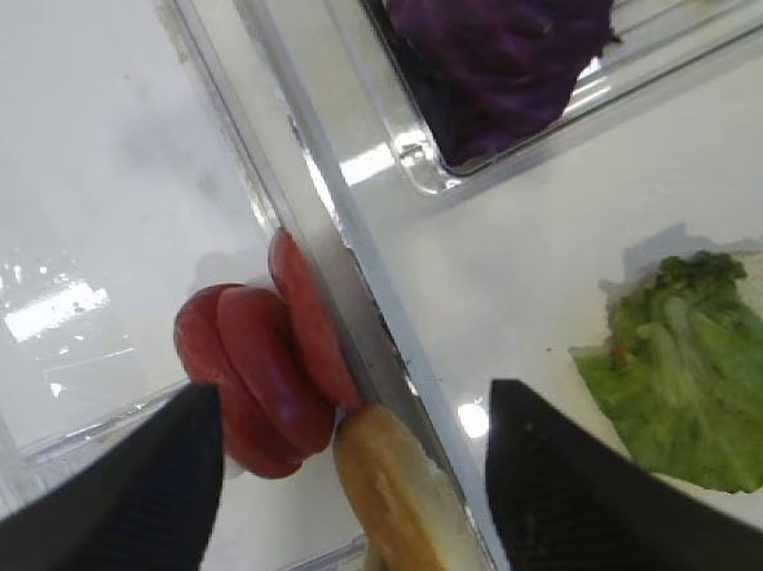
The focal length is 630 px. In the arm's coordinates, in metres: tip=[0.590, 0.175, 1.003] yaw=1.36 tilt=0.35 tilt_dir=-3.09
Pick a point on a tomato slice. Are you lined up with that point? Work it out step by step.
Tomato slice: pixel (255, 323)
Going straight down, the gripper lands at: (384, 328)
Gap right in the image ≈ -0.047 m
Gap up in the image ≈ 0.007 m
Image right, in the arm's axes = (cos(yaw), sin(yaw)) = (cos(1.36), sin(1.36)) = (0.209, 0.978)
Image up, in the arm's axes = (-sin(yaw), cos(yaw)) = (-0.978, 0.209)
Move = gap right * image right + gap up * image up = -0.047 * (0.209, 0.978) + 0.007 * (-0.978, 0.209) = (-0.017, -0.045) m
New position = tip + move = (0.590, 0.175) + (-0.017, -0.045) = (0.573, 0.130) m
Distance to move = sqrt((-0.017)^2 + (-0.045)^2) = 0.048 m
Lined up (within 0.02 m)? 0.048 >= 0.02, so no
